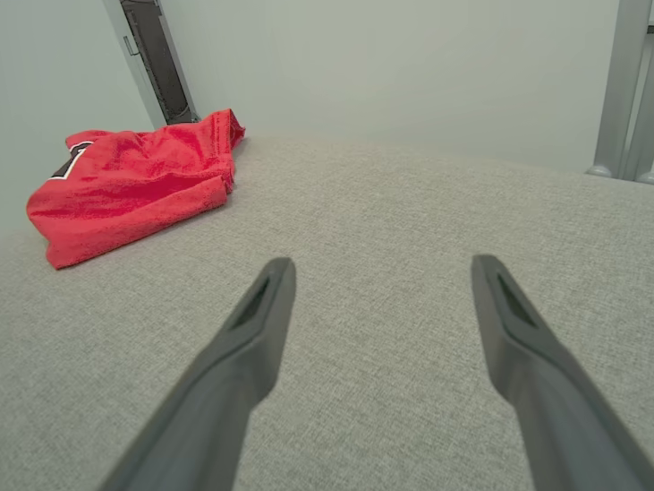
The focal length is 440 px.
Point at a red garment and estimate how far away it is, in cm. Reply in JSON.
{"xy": [138, 180], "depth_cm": 38.3}
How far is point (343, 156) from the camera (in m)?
0.456
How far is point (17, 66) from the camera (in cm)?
70.9
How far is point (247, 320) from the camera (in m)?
0.089
